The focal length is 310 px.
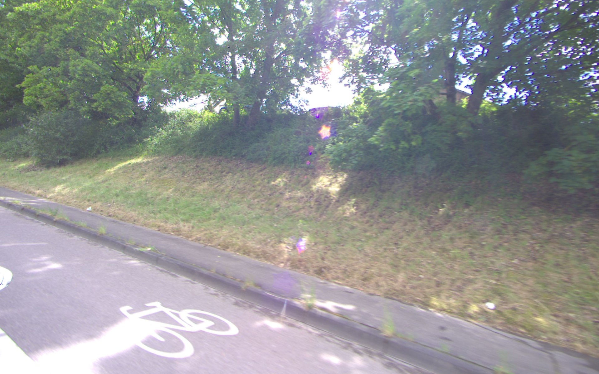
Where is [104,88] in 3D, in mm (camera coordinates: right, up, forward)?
(-9776, 5096, 15289)

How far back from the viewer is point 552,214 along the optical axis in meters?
6.54

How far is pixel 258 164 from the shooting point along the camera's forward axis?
12.2 meters

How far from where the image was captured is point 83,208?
9.87 meters

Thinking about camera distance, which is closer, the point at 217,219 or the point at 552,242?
the point at 552,242

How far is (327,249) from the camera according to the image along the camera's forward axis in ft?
20.2

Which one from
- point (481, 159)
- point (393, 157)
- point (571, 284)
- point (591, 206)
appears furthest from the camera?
point (393, 157)

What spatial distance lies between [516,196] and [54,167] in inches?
800

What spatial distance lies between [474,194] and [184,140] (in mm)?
13029

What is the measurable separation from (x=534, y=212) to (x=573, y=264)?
1942 mm

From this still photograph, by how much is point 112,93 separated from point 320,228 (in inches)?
558

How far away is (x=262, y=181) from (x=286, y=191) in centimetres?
124

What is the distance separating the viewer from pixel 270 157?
1201 cm

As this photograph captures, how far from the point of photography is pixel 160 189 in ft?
35.8

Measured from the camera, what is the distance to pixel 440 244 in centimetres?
603

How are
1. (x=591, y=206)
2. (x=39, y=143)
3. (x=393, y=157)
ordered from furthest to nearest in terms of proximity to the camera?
(x=39, y=143)
(x=393, y=157)
(x=591, y=206)

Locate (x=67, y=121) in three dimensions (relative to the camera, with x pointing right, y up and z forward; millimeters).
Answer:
(-12442, 3810, 16437)

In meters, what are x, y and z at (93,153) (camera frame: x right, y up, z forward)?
(-11.43, 2.25, 16.99)

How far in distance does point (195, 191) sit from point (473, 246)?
8.30 m

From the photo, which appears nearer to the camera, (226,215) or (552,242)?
(552,242)

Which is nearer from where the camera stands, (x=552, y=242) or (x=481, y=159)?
(x=552, y=242)

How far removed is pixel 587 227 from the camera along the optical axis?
594cm

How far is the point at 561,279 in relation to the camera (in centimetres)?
468
